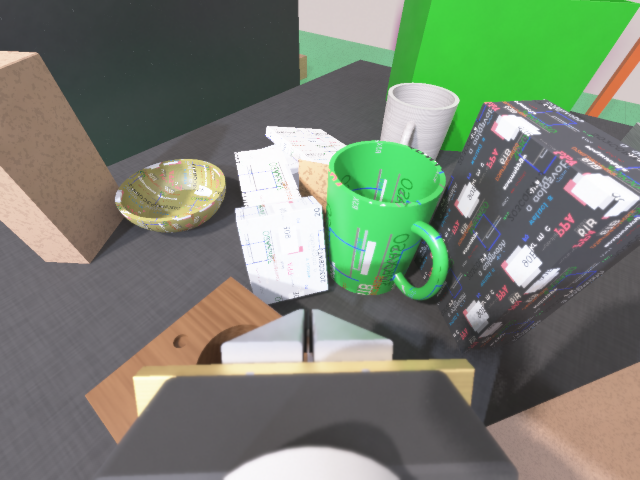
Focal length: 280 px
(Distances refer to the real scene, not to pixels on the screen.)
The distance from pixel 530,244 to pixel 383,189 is 14 cm.
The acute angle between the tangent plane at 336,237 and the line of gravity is 1°.
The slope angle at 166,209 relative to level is 0°.
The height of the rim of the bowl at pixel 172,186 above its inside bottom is 3 cm.
